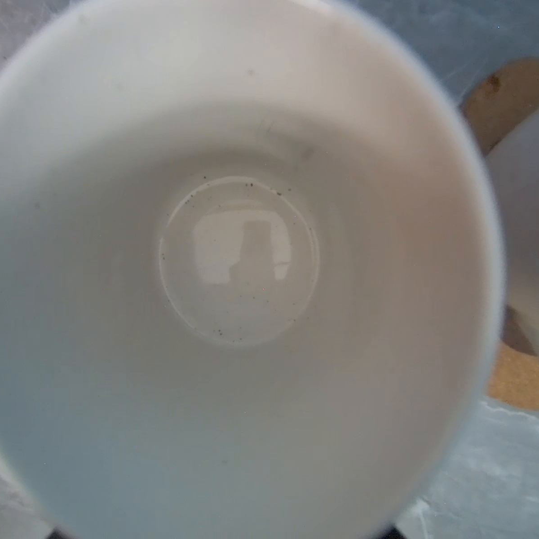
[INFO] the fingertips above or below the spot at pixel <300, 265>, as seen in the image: below
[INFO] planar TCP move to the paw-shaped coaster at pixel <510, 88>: right: 0.110 m, up: 0.091 m
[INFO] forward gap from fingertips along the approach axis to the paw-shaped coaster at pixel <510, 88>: 0.070 m
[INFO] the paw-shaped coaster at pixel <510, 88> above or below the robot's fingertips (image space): above
